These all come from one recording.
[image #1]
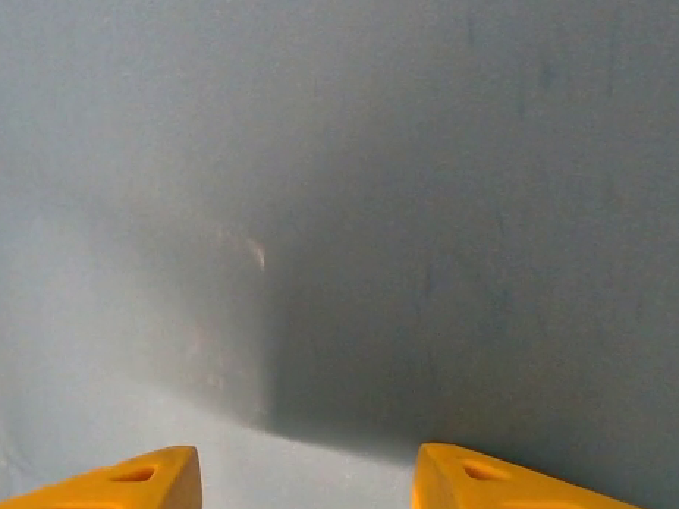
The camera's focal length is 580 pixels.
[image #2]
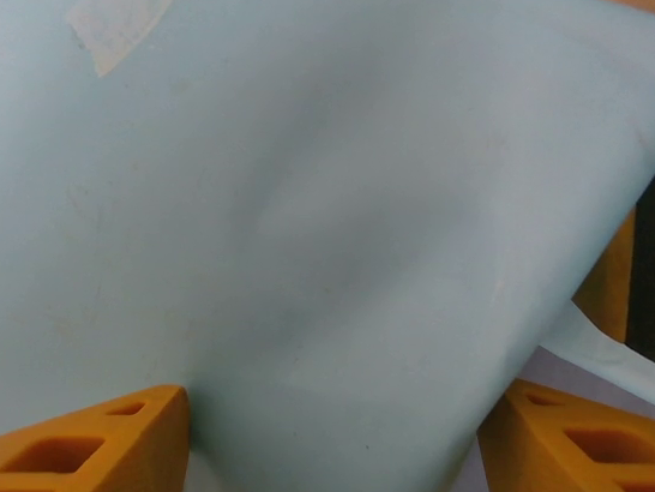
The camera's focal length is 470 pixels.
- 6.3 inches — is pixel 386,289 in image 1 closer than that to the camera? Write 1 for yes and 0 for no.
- 1
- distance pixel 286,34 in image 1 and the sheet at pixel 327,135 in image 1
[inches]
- 0.6 inches
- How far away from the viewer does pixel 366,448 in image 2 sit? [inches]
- Somewhere near 3.1 inches.
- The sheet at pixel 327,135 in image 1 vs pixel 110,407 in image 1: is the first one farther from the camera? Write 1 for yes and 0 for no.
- 0
